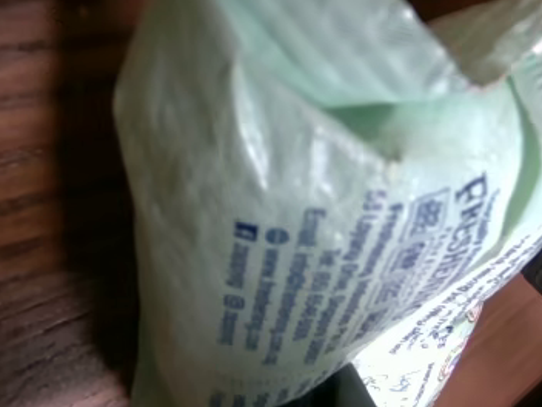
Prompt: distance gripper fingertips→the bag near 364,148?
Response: 5.8 centimeters

